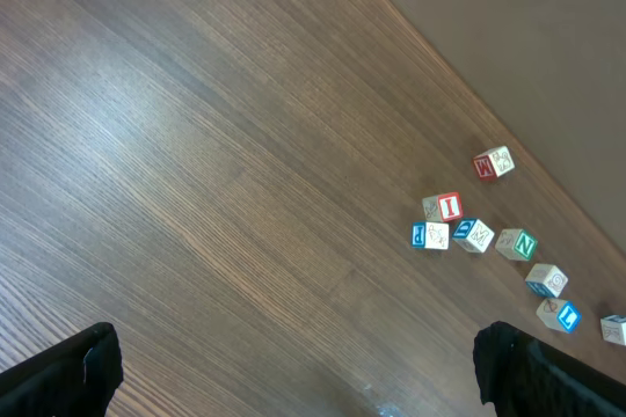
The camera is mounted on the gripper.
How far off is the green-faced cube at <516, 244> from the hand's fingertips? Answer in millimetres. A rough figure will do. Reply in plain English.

I'd put it at 449 mm.

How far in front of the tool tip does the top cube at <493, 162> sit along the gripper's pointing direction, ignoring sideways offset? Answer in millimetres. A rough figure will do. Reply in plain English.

Around 368 mm forward.

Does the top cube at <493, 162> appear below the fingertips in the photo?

No.

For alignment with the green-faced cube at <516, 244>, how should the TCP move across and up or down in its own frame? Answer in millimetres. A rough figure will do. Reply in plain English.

Aligning the claw with the green-faced cube at <516, 244> in the tool frame takes 260 mm right and 170 mm down.

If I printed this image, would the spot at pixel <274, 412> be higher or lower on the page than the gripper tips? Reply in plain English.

In the image, the spot at pixel <274, 412> appears lower than the gripper tips.

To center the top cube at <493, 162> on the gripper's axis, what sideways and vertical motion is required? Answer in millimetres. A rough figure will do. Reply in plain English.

Aligning the claw with the top cube at <493, 162> in the gripper's own frame takes 230 mm right and 78 mm down.

